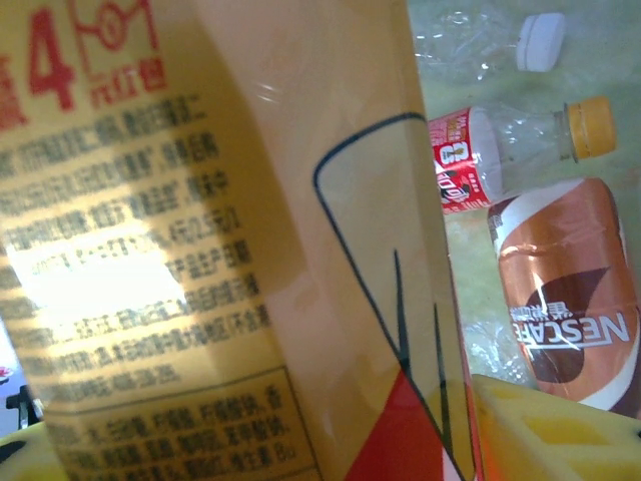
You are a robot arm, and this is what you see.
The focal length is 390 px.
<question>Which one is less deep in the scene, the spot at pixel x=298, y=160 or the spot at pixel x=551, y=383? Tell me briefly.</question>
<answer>Looks like the spot at pixel x=298, y=160.</answer>
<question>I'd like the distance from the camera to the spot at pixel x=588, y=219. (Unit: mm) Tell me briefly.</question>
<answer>Looks like 173 mm.</answer>
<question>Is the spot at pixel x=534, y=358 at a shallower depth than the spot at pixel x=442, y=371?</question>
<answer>no</answer>
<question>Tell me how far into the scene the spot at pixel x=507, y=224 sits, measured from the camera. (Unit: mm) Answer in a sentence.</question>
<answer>The spot at pixel x=507, y=224 sits about 191 mm away.</answer>
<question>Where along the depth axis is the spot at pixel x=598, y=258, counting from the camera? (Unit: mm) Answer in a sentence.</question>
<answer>It's 170 mm away.</answer>
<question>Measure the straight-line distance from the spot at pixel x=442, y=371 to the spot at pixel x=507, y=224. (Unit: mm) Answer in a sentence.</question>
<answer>My estimate is 143 mm.</answer>
